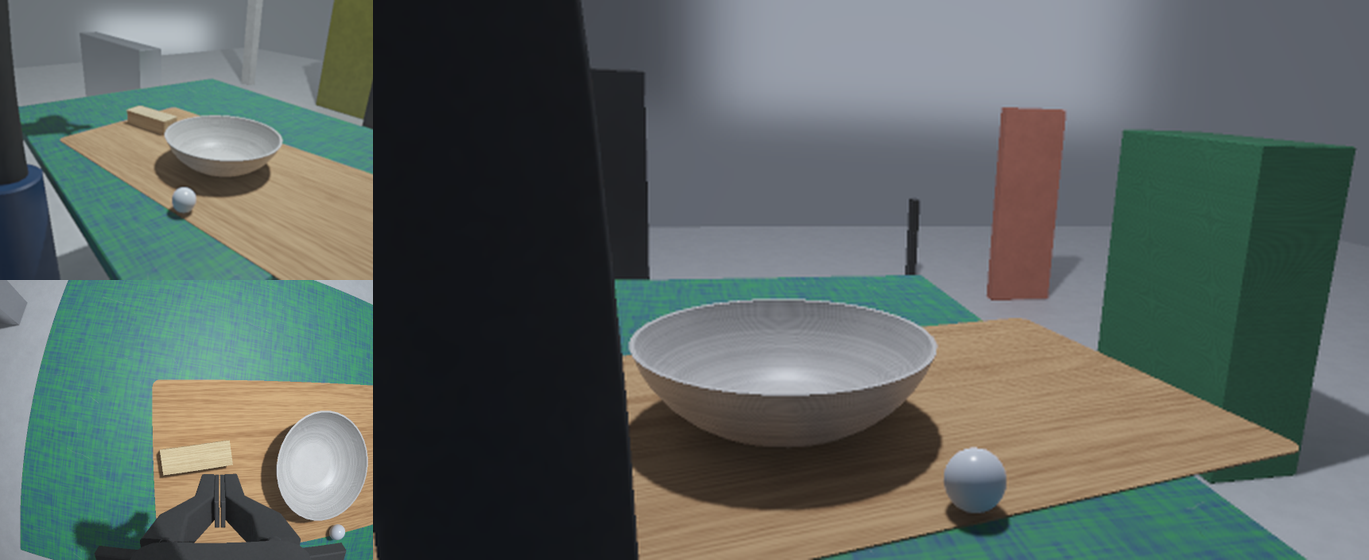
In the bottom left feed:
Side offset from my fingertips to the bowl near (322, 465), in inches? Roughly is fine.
Right 8 in
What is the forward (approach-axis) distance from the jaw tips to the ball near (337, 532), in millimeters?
271 mm
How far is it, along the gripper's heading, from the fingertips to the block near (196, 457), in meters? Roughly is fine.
0.26 m
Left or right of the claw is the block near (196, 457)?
Left
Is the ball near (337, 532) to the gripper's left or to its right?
Right
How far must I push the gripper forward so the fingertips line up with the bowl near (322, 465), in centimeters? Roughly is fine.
33 cm
